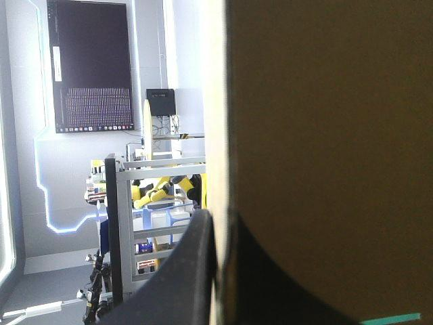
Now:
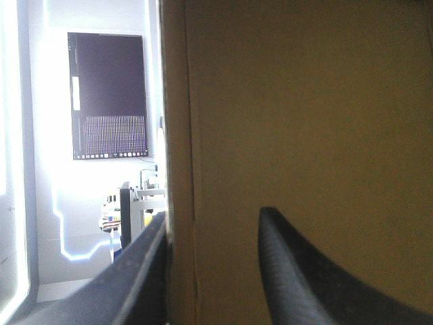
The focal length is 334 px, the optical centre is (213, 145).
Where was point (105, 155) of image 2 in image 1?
[90, 128]
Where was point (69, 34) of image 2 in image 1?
[48, 1]
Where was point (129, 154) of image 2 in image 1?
[114, 127]
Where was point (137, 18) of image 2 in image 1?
out of view
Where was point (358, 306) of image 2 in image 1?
on the gripper
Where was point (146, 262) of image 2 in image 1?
on the gripper
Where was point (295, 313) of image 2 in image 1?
on the gripper
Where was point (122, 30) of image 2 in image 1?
out of view
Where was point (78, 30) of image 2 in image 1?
out of view
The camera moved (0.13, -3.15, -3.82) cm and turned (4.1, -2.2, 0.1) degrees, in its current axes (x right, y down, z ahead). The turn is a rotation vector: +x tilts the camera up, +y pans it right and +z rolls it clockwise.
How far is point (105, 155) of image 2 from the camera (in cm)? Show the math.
Same point in image 1: (90, 128)
Lens distortion: small
Corrected for the turn = (90, 128) rotated by (-4.1, 2.2, -0.1) degrees = (104, 152)
Disparity in y = 152 - 155 = -3 px, too small to triangulate
Estimated depth: about 392.5 cm
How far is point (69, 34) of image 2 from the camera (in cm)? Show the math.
Same point in image 1: (48, 1)
Lens distortion: small
Corrected for the turn = (48, 1) rotated by (-4.1, 2.2, -0.1) degrees = (68, 31)
Disparity in y = 31 - 34 = -3 px, too small to triangulate
Estimated depth: about 374.8 cm
